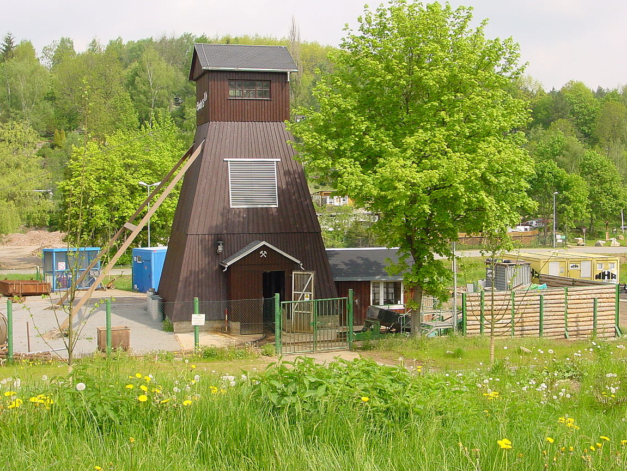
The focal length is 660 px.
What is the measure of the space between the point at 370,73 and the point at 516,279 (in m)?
18.7

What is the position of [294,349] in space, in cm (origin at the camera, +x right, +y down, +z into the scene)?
(-57, 335, 1951)

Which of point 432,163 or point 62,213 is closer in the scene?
point 432,163

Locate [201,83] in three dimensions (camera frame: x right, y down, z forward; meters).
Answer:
(-4.43, -5.99, 25.85)

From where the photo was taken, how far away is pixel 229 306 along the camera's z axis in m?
22.8

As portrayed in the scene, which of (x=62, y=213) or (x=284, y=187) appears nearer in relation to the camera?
(x=284, y=187)

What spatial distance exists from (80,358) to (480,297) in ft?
40.5

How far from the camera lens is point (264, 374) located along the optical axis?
773 cm

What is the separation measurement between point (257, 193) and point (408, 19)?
8.17 meters

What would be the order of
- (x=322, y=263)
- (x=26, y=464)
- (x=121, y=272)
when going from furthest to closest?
(x=121, y=272), (x=322, y=263), (x=26, y=464)

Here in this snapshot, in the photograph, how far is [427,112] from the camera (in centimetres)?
1950

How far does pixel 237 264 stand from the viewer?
22.6 meters

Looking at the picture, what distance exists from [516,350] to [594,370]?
17.7ft

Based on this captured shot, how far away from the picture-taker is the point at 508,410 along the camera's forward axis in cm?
801

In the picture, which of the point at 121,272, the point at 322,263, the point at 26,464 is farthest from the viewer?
the point at 121,272

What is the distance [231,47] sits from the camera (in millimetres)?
25570

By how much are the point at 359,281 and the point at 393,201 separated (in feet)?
24.1

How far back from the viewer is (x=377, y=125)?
2035cm

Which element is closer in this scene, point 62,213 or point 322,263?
point 322,263

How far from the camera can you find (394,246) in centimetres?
2065

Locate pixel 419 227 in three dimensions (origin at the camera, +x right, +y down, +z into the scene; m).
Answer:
(3.22, -0.24, 20.19)

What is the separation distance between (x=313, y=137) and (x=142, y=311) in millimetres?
11748

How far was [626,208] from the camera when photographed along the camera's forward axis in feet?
235
